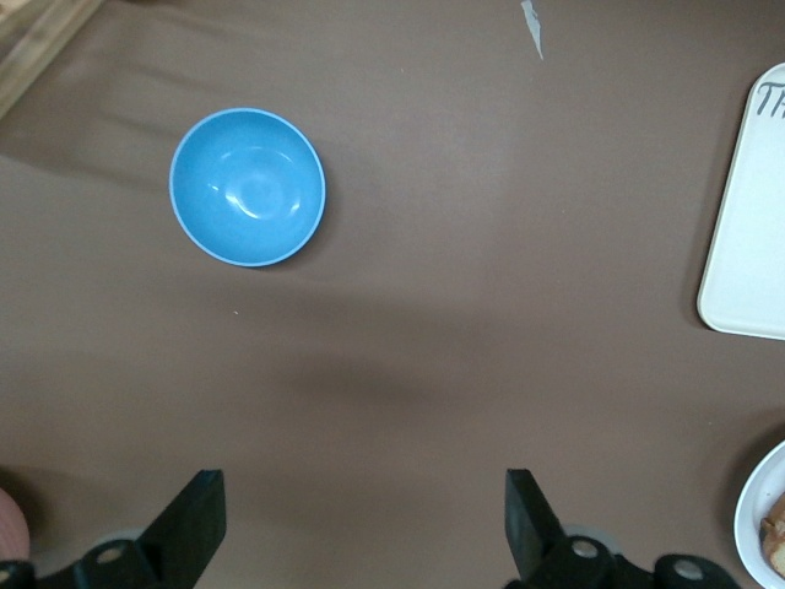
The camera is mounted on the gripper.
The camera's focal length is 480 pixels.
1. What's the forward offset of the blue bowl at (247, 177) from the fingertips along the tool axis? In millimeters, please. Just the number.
294
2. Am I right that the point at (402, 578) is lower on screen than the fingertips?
yes
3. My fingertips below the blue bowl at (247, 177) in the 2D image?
yes
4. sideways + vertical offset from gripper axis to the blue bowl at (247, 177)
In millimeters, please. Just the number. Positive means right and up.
-130, 152
